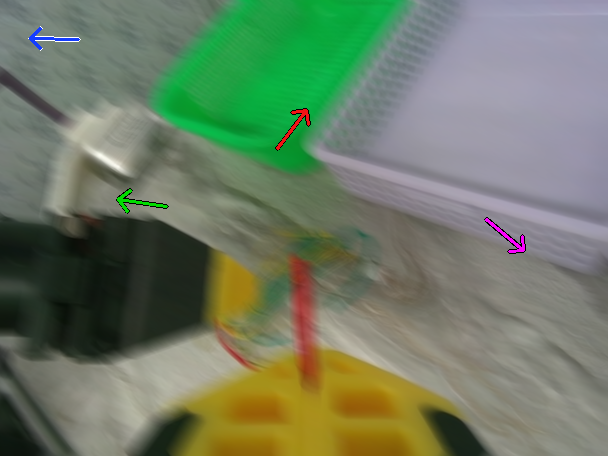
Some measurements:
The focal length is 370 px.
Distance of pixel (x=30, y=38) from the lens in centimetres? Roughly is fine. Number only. 56
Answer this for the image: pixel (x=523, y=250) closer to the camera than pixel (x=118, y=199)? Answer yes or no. yes
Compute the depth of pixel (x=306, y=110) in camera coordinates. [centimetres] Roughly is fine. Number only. 36
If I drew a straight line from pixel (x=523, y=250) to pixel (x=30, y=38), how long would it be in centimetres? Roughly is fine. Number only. 73
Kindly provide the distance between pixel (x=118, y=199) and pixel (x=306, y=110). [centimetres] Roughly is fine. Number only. 37
